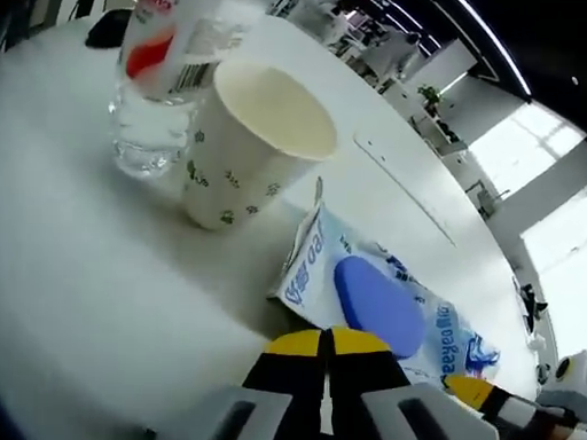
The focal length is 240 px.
What's the camera depth reading for the spot at (231, 114)? Round it.
8 centimeters

At which pixel can you see the paper cup, and how far away, in cm? Answer "can't see it" if you can't see it.
(253, 147), 8 centimeters

What's the depth to the blue oval lid? Round it. Answer "can't see it" if you can't see it.
16 centimeters

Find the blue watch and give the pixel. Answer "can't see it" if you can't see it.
can't see it

